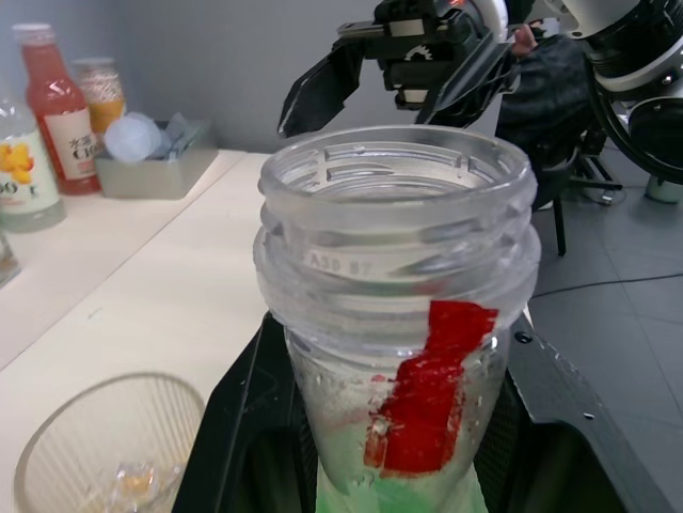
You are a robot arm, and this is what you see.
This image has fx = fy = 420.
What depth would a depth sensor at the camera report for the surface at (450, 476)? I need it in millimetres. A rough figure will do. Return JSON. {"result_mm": 63}
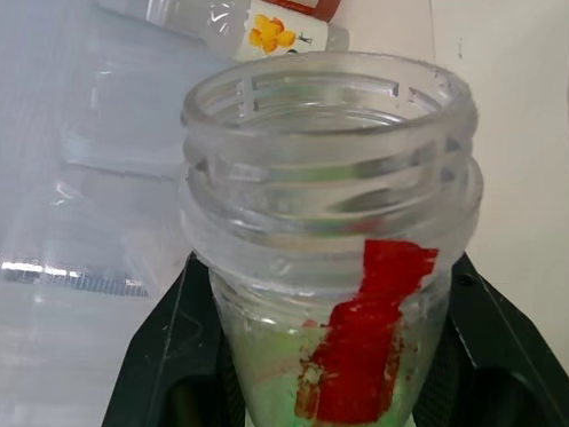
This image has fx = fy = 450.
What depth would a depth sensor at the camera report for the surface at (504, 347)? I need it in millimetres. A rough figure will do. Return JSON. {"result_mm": 62}
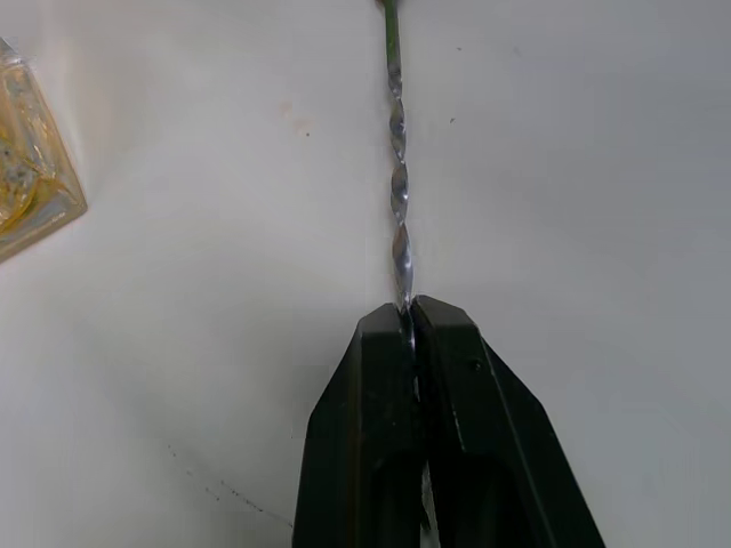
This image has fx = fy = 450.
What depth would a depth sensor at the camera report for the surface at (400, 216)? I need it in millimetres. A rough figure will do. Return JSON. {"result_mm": 116}
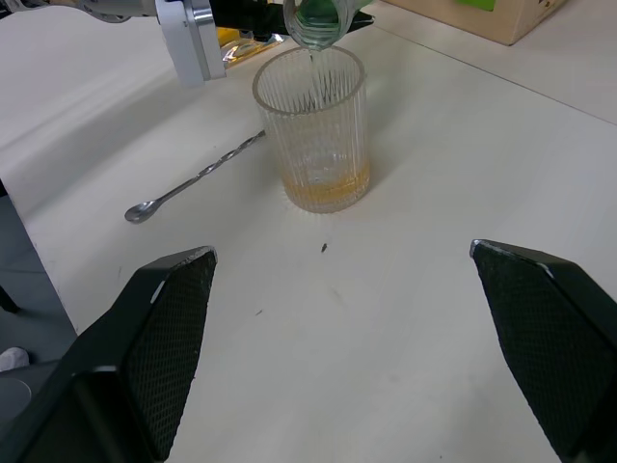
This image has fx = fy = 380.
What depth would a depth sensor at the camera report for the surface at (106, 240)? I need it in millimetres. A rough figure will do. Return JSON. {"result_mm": 299}
